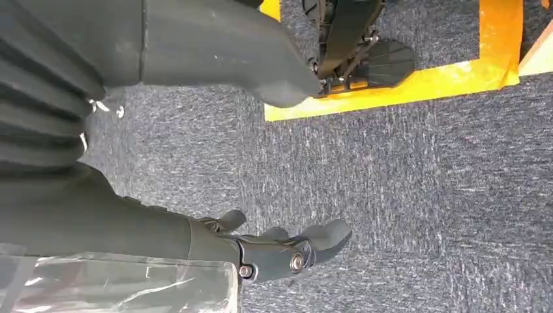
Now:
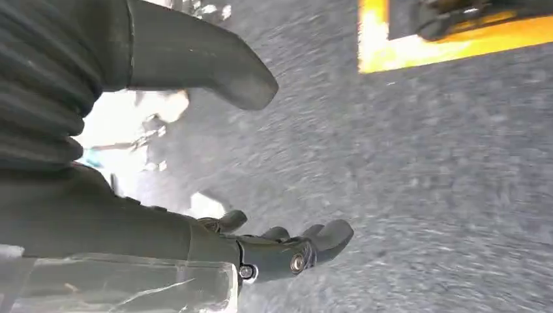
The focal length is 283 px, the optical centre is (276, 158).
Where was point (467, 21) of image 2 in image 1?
[339, 86]
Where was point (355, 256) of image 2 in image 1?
[268, 290]
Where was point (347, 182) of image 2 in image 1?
[258, 219]
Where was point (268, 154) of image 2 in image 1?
[179, 198]
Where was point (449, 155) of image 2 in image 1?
[338, 188]
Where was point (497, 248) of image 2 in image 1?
[379, 262]
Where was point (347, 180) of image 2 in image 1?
[257, 217]
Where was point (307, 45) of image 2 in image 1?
[216, 95]
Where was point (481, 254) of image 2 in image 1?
[369, 269]
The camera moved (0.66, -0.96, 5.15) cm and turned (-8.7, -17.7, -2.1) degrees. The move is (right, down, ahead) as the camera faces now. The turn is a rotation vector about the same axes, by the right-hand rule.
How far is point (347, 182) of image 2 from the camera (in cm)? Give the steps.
Same point in image 1: (258, 219)
Lens distortion: small
Without the rotation = (258, 219) rotated by (8.7, 17.7, 2.1) degrees = (345, 177)
Shift in y = 177 - 182 = -5 px, too small to triangulate
Estimated depth: about 68.3 cm
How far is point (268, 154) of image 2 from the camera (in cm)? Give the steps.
Same point in image 1: (179, 198)
Lens distortion: small
Without the rotation = (179, 198) rotated by (8.7, 17.7, 2.1) degrees = (270, 152)
Shift in x = 270 - 268 = 2 px, too small to triangulate
Estimated depth: about 89.0 cm
